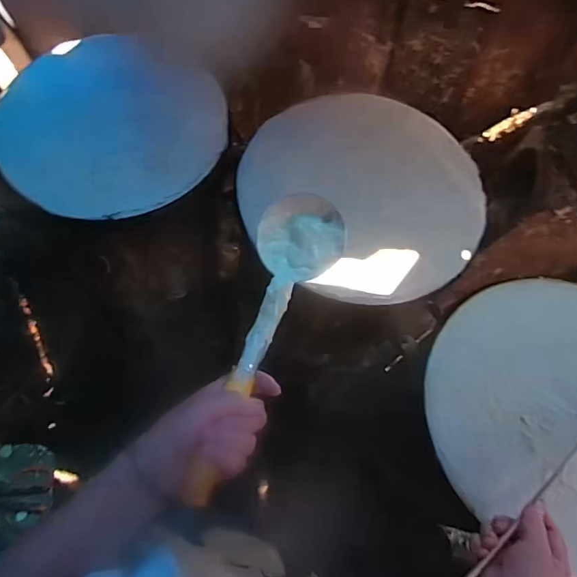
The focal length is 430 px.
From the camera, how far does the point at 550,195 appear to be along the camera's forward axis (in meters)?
0.79

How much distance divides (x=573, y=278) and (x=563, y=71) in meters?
0.40

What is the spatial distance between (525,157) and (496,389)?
1.658ft

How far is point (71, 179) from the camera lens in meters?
0.65

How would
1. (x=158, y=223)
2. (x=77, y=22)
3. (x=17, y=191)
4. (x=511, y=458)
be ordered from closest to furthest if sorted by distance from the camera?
(x=511, y=458)
(x=17, y=191)
(x=158, y=223)
(x=77, y=22)

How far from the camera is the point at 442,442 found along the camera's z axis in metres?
0.56

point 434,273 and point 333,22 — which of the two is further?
point 333,22

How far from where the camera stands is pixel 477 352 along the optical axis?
60.5 cm

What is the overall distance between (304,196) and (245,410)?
25.4cm

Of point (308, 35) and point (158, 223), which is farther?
point (308, 35)

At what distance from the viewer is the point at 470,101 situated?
39.98 inches

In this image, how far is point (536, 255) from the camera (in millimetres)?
921

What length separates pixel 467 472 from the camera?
54.8cm

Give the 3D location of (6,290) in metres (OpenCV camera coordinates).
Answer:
(-0.476, 0.004, 0.682)

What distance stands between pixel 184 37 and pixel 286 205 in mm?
624

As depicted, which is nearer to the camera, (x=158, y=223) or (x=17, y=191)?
(x=17, y=191)

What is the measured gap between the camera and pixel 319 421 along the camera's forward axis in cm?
105.8

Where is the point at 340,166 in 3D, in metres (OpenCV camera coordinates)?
(0.076, -0.185, 0.688)

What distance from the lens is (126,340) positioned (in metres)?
1.12

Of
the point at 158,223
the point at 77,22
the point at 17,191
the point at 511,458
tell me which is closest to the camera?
the point at 511,458

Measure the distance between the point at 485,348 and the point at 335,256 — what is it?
0.27 metres

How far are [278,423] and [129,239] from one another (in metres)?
0.60

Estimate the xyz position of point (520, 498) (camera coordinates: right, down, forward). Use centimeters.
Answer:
(27.2, 25.3, 53.8)
